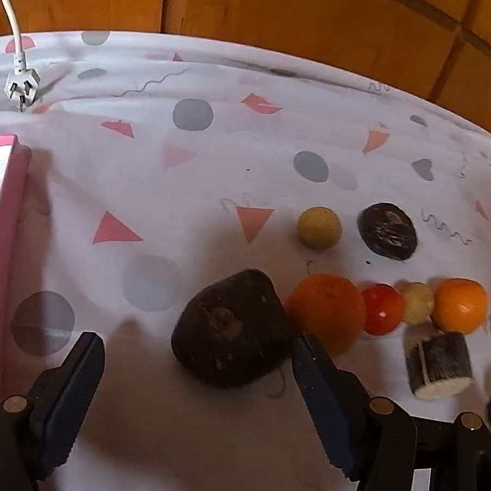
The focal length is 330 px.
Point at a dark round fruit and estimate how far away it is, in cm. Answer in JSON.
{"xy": [388, 230], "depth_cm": 18.8}
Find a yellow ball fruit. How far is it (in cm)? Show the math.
Position in the image: (319, 227)
Edge pixels: (315, 249), (323, 206)
Span in pixels = √((323 − 315)² + (249 − 206)²) = 44 px
Real span ≈ 2.6 cm
Distance from the camera = focal length × real span ÷ span in pixels = 330 × 2.6 ÷ 44 = 19.5 cm
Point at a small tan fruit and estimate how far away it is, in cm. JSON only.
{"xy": [417, 300], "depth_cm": 15.4}
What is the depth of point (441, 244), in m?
0.218
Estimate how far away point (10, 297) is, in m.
0.136
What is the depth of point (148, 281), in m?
0.157
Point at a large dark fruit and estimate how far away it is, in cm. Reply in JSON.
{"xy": [232, 328], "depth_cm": 12.4}
